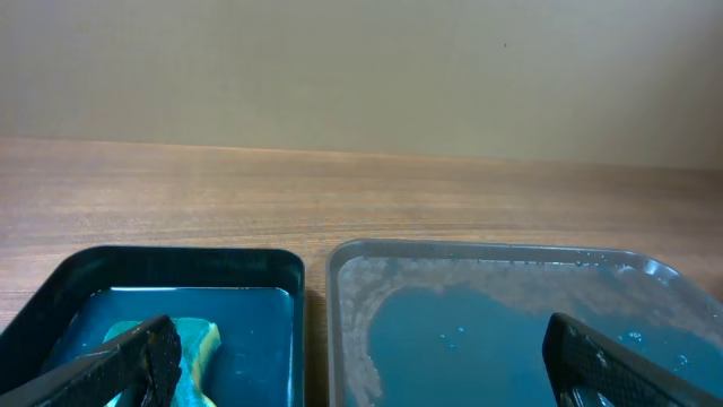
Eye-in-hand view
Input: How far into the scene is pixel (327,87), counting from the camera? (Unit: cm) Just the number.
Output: 55.5
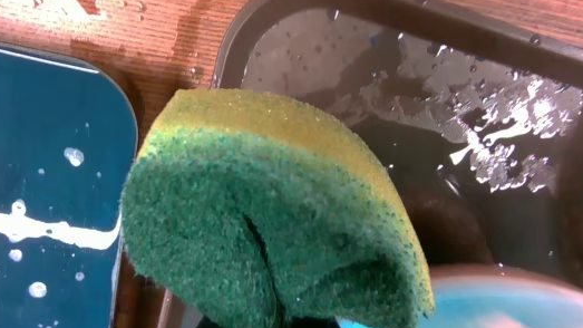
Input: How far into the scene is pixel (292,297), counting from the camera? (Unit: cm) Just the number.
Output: 7.1
